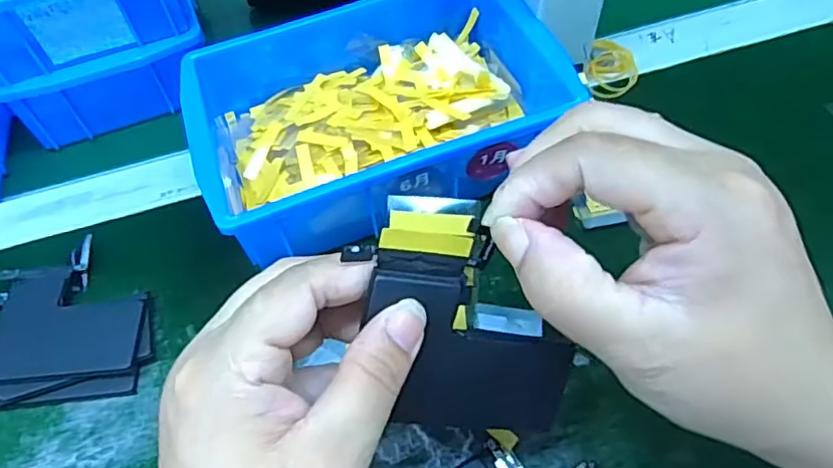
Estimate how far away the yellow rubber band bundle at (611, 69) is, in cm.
39.5
